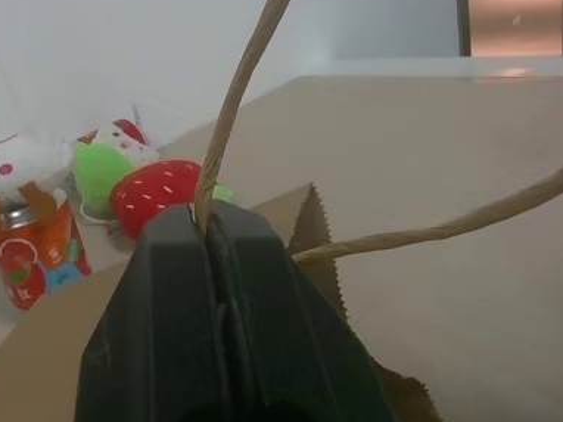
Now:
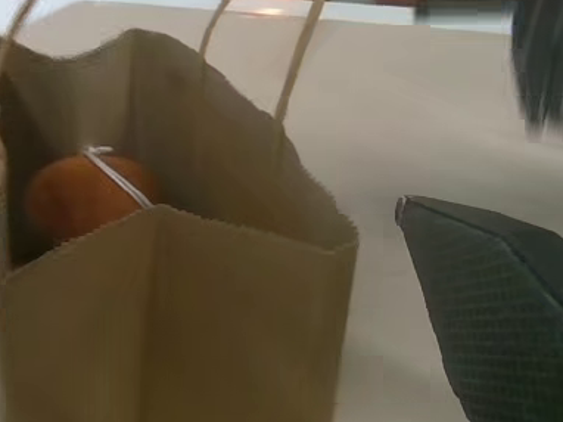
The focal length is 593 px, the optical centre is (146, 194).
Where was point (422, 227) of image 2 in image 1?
on the gripper
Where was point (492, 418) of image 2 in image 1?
on the gripper
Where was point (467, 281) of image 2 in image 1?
on the gripper
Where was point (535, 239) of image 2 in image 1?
on the gripper
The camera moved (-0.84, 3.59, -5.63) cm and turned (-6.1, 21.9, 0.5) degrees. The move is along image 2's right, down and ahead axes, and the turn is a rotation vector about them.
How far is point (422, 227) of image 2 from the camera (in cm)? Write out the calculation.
In image 1: it moves with the camera, so can't triangulate
Estimated depth ≈ 9.6 cm
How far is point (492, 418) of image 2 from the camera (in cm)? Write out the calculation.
In image 1: it moves with the camera, so can't triangulate
Estimated depth ≈ 7.5 cm
